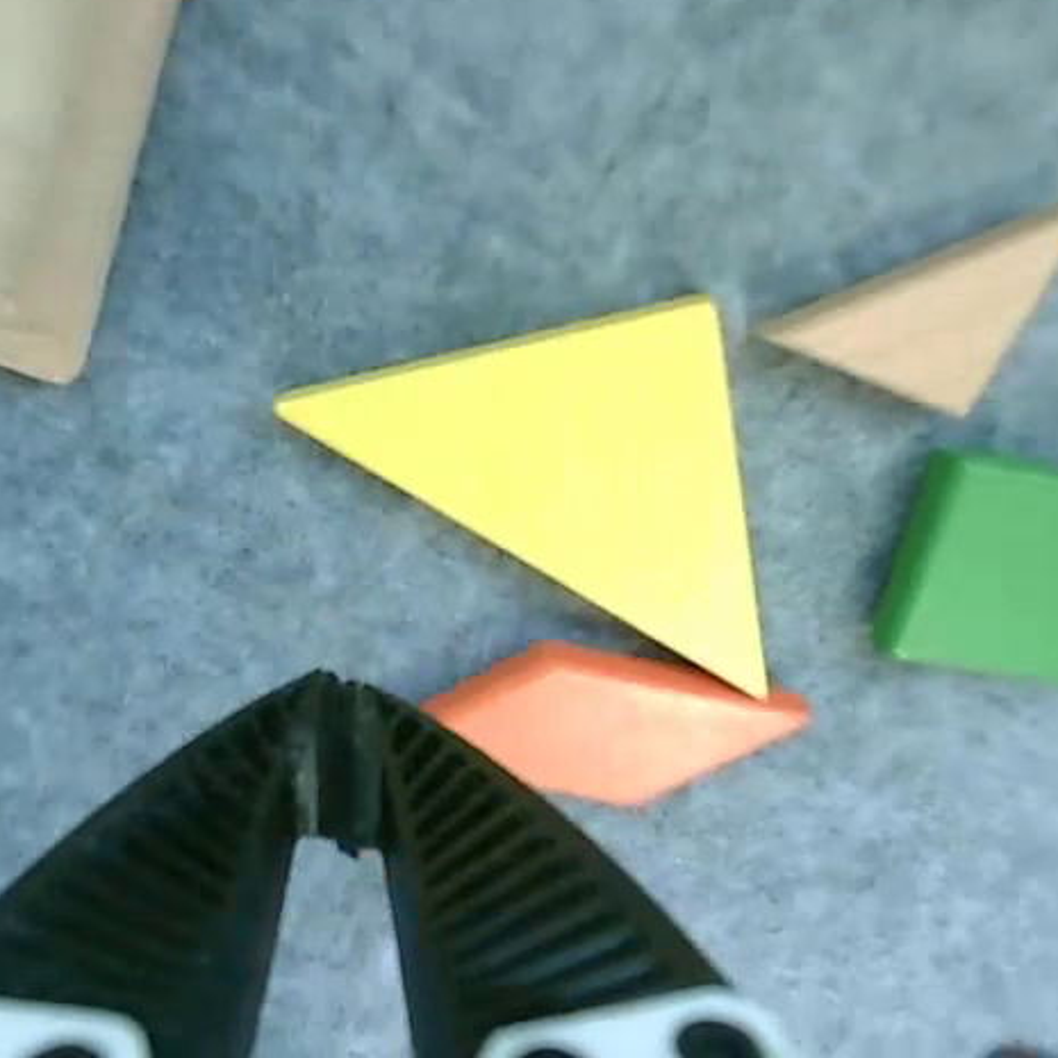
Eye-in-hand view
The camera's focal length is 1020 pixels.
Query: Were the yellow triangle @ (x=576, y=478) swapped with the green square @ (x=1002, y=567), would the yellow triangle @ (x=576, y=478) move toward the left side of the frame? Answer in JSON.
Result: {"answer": "no"}
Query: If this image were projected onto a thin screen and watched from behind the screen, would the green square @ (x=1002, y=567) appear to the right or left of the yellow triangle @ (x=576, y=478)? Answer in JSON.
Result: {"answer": "left"}
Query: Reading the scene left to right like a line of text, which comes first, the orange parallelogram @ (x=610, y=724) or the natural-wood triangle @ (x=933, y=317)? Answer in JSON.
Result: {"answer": "the orange parallelogram"}
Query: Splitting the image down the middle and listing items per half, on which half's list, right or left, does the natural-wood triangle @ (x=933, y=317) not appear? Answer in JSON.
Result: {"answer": "left"}
